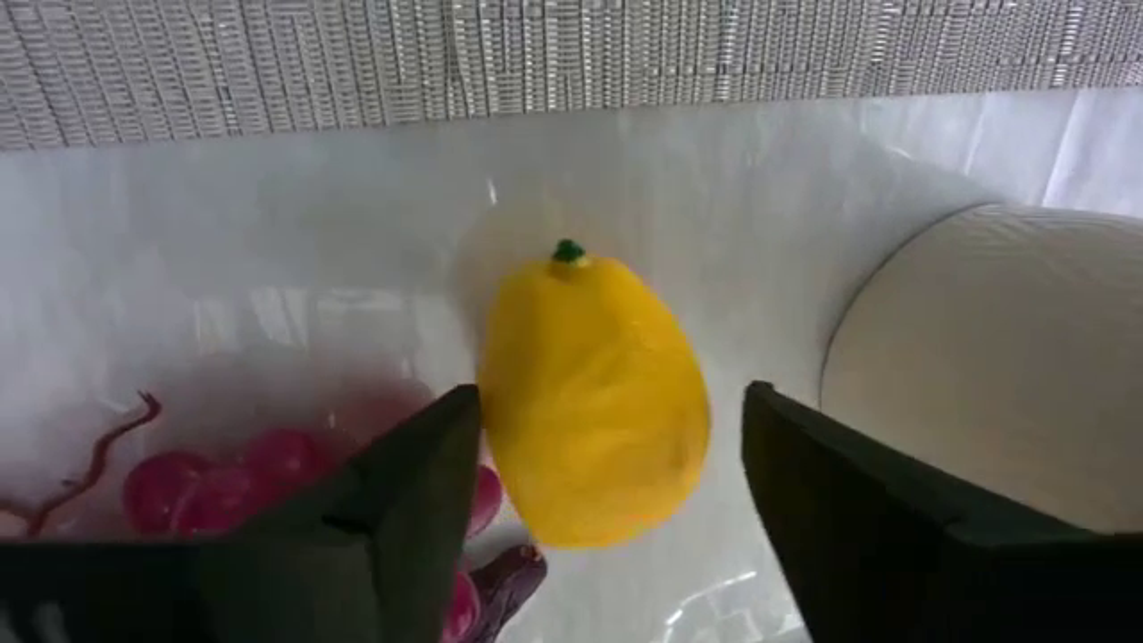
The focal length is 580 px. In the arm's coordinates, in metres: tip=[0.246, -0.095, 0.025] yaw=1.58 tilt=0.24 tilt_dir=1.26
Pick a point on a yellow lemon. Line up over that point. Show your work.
Yellow lemon: at (593, 392)
Spot straight below the gripper: (622, 414)
Gap right in the picture ≈ -0.007 m
Gap up in the picture ≈ 0.008 m
Picture right, in the arm's axes = (cos(yaw), sin(yaw)) = (cos(1.58), sin(1.58)) = (-0.009, 1.000)
Picture up, in the arm's axes = (-sin(yaw), cos(yaw)) = (-1.000, -0.009)
Move = gap right × picture right + gap up × picture up = -0.007 × (-0.009, 1.000) + 0.008 × (-1.000, -0.009) = (-0.008, -0.007) m
Goal = tip + move = (0.246, -0.095) + (-0.008, -0.007) = (0.238, -0.102) m
Distance to move = √((-0.008)² + (-0.007)²) = 0.011 m
Already lined up (within 0.02 m)? 0.011 < 0.02, so yes
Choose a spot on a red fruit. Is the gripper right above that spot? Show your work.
Red fruit: at (161, 479)
Spot straight below the gripper: (622, 414)
Gap right in the picture ≈ -0.093 m
Gap up in the picture ≈ -0.019 m
Picture right, in the arm's axes = (cos(yaw), sin(yaw)) = (cos(1.58), sin(1.58)) = (-0.009, 1.000)
Picture up, in the arm's axes = (-sin(yaw), cos(yaw)) = (-1.000, -0.009)
Move = gap right × picture right + gap up × picture up = -0.093 × (-0.009, 1.000) + (-0.019) × (-1.000, -0.009) = (0.020, -0.093) m
Goal = tip + move = (0.246, -0.095) + (0.020, -0.093) = (0.266, -0.188) m
Distance to move = √(0.020² + (-0.093)²) = 0.095 m
Lined up (within 0.02 m)? 0.095 ≥ 0.02, so no
